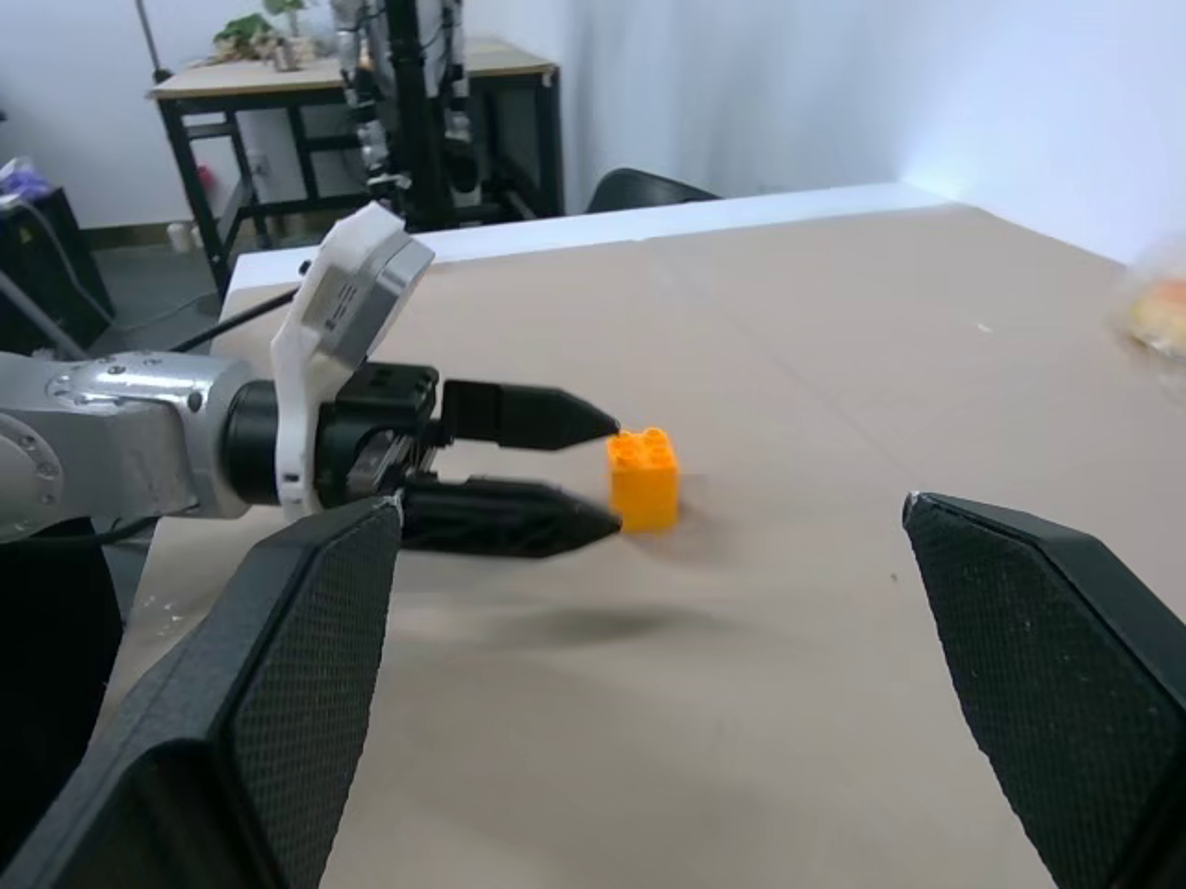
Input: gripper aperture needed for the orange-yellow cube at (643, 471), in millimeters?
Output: 30 mm.
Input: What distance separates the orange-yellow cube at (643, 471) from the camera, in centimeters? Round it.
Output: 33 cm.
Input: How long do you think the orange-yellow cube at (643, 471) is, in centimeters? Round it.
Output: 5 cm.
